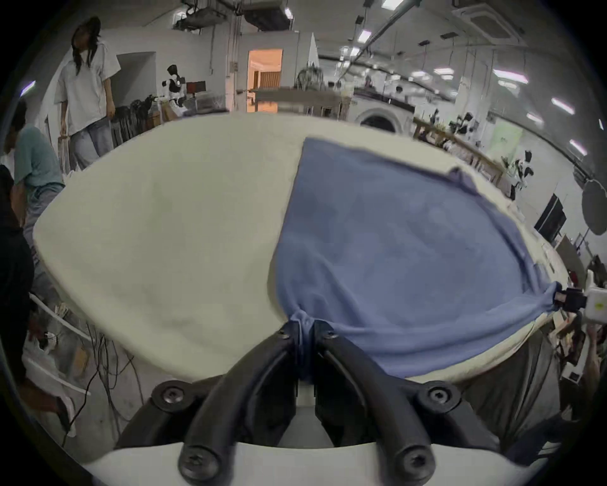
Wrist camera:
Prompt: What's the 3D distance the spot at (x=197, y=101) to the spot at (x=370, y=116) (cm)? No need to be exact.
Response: Roughly 501 cm.

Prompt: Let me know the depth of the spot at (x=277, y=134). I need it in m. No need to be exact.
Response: Looks like 0.47 m.

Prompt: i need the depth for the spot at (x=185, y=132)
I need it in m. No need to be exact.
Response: I'd estimate 0.48 m.

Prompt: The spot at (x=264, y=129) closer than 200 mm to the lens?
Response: No

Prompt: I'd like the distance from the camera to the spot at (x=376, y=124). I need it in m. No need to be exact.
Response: Depth: 1.29 m.

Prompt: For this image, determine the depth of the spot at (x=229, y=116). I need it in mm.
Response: 706 mm or so.

